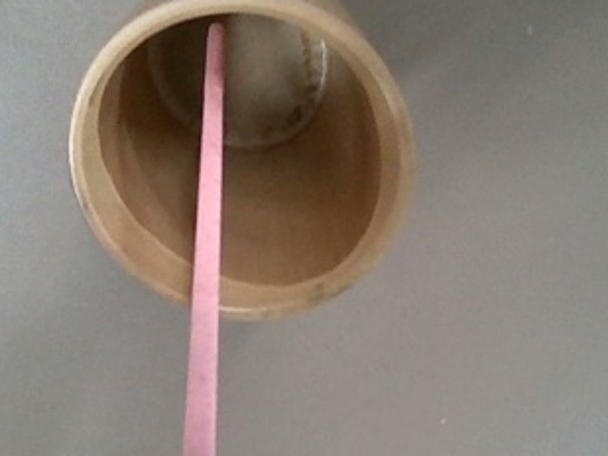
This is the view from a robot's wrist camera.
At what distance from the camera does the spot at (56, 399) appear in mm? Reply in plain English. It's roughly 357 millimetres from the lens.
So how far is the spot at (185, 285) from the spot at (180, 376) in mm? Reply in plain English. approx 173 millimetres
From where this photo was taken, how far away is the spot at (26, 59) in mm? Reply in plain English. Approximately 292 millimetres.
